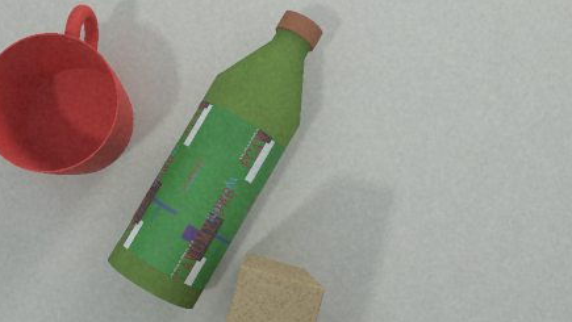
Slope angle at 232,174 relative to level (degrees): 22 degrees
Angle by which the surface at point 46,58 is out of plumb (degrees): 4 degrees
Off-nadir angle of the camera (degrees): 7 degrees
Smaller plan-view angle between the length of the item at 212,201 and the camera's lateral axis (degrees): 60 degrees
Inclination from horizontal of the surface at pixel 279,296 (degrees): 0 degrees
